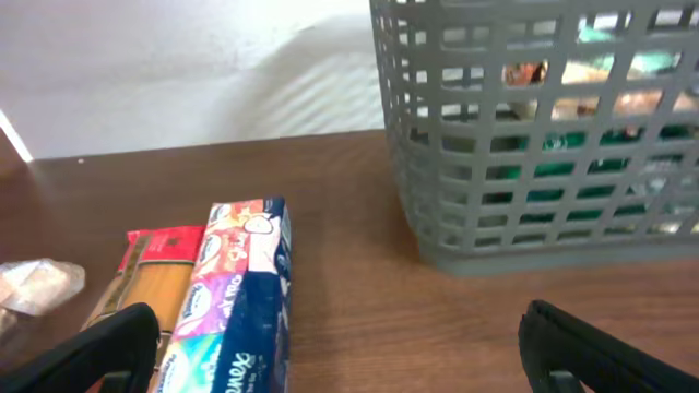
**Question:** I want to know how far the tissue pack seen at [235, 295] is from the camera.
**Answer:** 253mm.

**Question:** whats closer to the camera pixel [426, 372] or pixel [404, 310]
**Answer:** Pixel [426, 372].

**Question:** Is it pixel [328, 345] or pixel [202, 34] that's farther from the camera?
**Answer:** Pixel [202, 34].

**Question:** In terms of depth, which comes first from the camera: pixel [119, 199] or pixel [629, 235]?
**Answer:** Pixel [629, 235].

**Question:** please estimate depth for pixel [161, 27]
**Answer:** 516mm.

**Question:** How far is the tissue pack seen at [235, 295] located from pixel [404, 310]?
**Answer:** 138mm.

